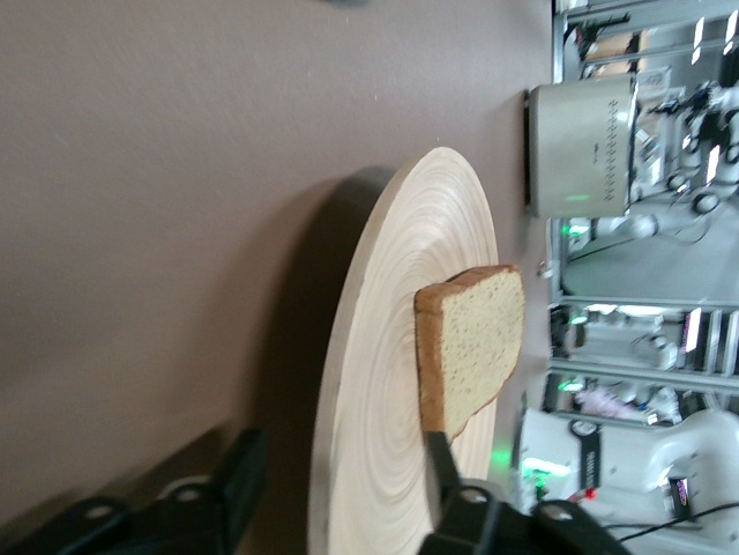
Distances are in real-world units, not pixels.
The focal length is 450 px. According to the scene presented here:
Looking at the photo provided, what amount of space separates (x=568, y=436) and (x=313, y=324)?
79.2 centimetres

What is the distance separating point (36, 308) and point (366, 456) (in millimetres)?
156

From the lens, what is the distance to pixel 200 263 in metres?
0.146

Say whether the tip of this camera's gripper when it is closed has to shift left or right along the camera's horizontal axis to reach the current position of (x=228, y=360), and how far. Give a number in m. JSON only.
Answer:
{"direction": "left", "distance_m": 0.041}

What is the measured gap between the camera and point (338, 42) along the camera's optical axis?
221 millimetres

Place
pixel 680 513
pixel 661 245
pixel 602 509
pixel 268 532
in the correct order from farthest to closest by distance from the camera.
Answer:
pixel 661 245
pixel 602 509
pixel 680 513
pixel 268 532

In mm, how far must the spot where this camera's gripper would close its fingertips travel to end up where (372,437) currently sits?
61

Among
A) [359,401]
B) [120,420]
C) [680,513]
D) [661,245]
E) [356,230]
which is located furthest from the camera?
[661,245]

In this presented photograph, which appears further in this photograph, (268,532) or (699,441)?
(699,441)

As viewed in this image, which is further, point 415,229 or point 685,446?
point 685,446

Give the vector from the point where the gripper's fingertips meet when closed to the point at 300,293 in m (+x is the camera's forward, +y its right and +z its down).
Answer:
(0.032, -0.021, -0.058)

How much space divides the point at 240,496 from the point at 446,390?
175 millimetres

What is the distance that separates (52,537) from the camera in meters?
0.096

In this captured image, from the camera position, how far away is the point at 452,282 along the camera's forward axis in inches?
11.54

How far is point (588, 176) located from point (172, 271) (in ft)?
2.670

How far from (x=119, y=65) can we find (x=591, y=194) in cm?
84.0

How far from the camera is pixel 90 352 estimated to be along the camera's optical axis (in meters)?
0.114

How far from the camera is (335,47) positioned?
21.7cm

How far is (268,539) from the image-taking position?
0.590 feet

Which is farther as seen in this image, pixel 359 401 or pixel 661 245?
pixel 661 245

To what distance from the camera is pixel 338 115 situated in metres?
0.222

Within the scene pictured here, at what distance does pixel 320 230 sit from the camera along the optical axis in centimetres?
20.9

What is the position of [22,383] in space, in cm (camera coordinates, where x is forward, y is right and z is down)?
(10.1, -8.0, 2.3)

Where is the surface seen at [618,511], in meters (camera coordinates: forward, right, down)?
(0.810, 0.448, 0.418)

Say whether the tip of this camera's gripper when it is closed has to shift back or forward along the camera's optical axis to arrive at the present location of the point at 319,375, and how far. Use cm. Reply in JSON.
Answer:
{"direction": "forward", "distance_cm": 4.7}

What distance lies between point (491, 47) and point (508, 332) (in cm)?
37.0

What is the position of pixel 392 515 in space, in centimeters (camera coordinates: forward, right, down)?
(25.7, 1.1, 13.4)
